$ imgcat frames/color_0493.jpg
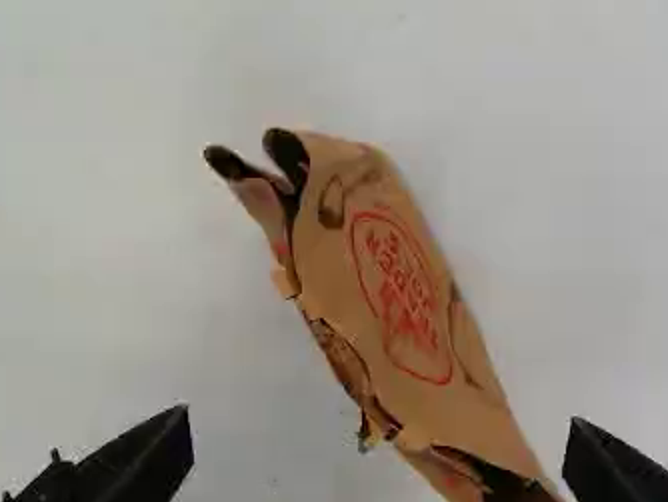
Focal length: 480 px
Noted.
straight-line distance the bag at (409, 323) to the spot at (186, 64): 48.5cm
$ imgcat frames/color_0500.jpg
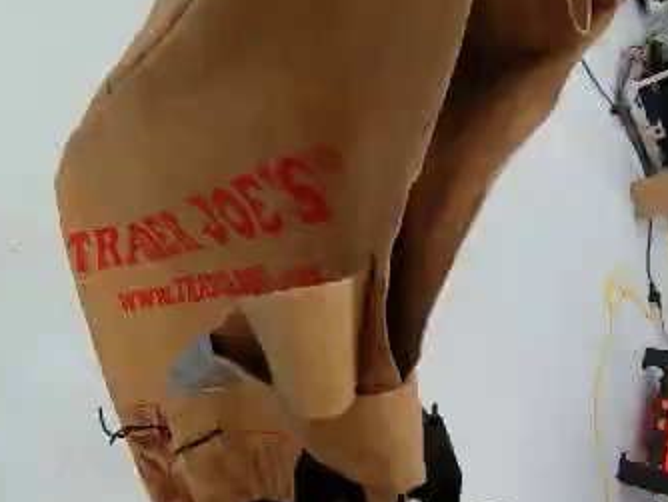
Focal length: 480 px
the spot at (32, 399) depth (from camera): 76.9cm
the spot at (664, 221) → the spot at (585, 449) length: 167.5cm
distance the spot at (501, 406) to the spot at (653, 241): 174.1cm
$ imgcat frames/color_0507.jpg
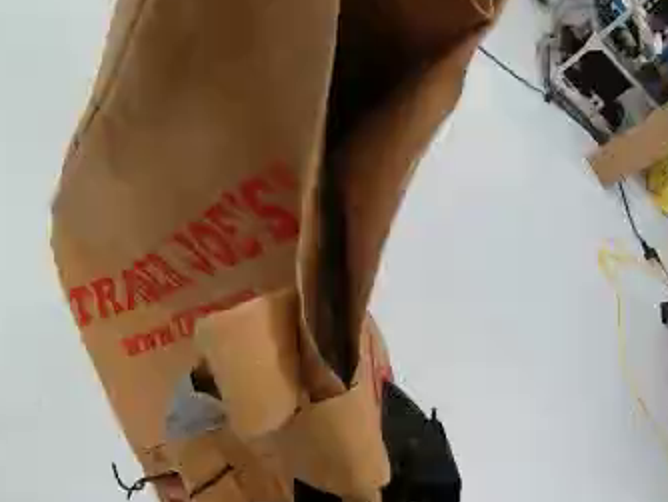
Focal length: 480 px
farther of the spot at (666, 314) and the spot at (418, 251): The spot at (666, 314)
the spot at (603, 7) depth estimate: 262.5cm
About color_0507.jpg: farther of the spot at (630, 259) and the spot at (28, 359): The spot at (630, 259)
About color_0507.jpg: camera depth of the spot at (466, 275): 159.5cm
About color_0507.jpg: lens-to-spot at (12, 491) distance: 74.8cm
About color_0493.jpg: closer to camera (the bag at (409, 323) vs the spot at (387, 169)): The bag at (409, 323)
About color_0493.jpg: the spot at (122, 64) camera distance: 70.5cm
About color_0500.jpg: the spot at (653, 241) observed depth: 257.0cm
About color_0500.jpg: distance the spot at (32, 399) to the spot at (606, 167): 247.3cm
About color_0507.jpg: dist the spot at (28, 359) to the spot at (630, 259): 253.6cm
